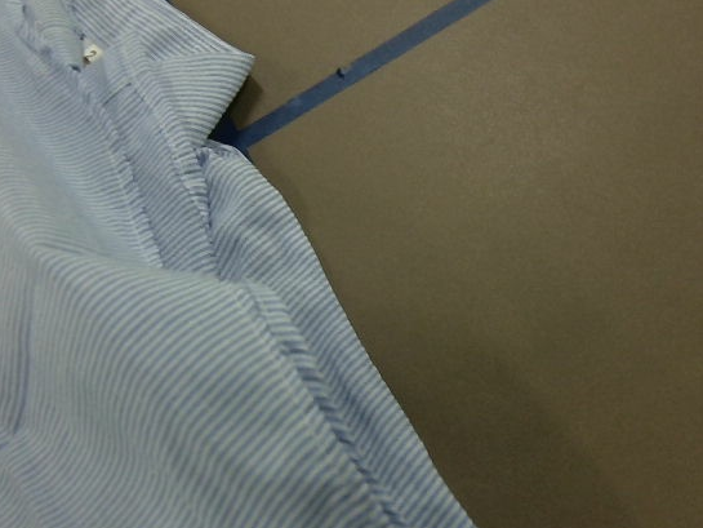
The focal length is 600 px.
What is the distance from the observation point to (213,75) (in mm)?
247

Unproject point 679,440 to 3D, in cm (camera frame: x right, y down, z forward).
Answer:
(8.8, 4.7, 15.7)

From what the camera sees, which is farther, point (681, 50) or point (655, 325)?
point (681, 50)

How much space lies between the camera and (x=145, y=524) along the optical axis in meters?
0.169

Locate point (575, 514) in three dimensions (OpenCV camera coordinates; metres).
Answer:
(0.060, 0.067, 0.158)

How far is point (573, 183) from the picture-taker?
0.632 feet

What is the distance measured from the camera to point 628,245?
180 millimetres

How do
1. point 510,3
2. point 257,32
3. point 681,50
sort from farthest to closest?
point 257,32
point 510,3
point 681,50

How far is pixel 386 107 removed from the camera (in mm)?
225

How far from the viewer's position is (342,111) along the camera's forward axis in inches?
9.06

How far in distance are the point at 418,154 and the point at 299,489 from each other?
0.120 metres

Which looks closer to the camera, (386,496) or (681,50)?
(386,496)

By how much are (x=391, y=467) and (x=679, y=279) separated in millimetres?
101

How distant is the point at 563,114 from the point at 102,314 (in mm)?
161

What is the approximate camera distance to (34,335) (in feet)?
0.638

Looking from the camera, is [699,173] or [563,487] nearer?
[563,487]

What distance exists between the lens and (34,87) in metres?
0.274

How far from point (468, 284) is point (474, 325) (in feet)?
0.045

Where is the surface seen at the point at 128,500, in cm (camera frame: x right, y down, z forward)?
(-6.4, 6.8, 17.2)

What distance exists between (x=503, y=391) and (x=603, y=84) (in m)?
0.112

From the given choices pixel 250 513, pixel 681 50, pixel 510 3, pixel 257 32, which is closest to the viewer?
pixel 250 513

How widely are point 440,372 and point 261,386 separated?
0.056 m

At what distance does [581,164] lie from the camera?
0.195 metres
